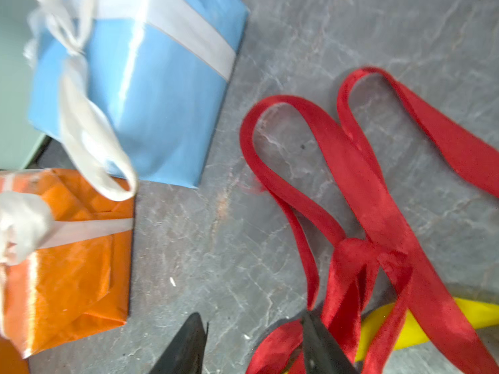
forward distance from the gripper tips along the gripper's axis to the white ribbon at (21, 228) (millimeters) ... 52
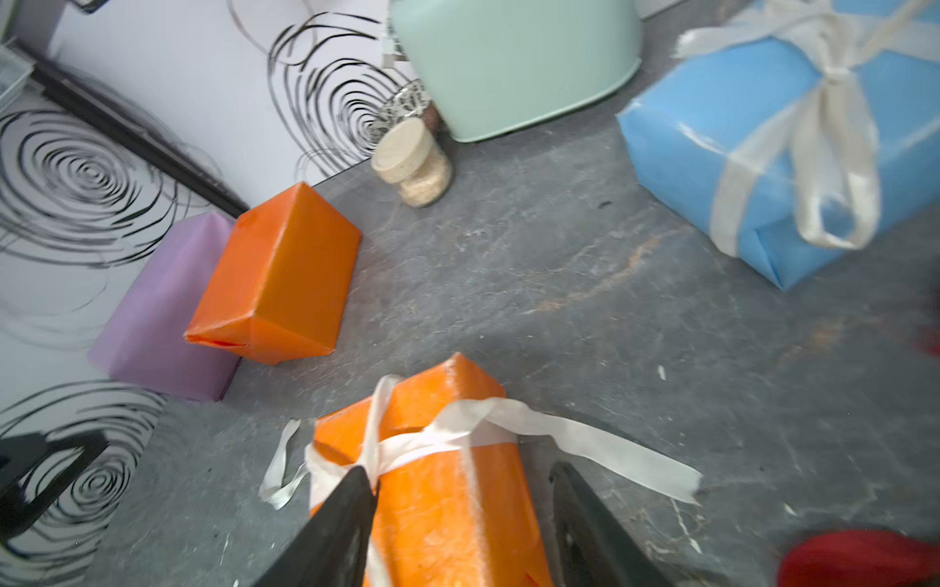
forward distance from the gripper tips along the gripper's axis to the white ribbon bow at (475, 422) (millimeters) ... 78
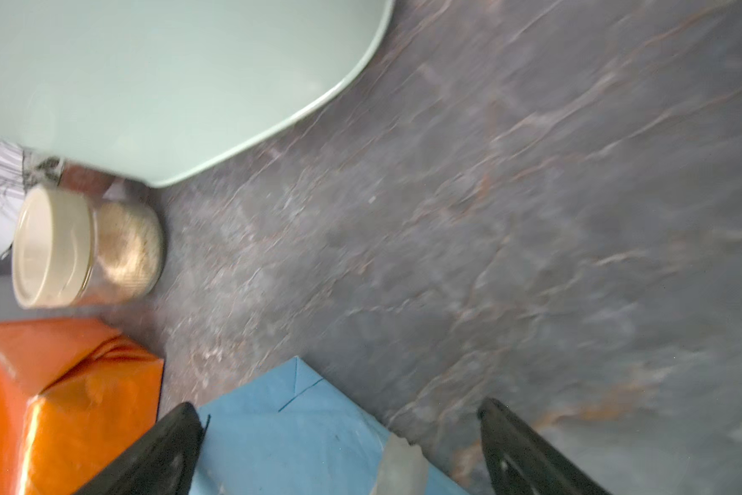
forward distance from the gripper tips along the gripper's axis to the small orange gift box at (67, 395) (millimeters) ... 60
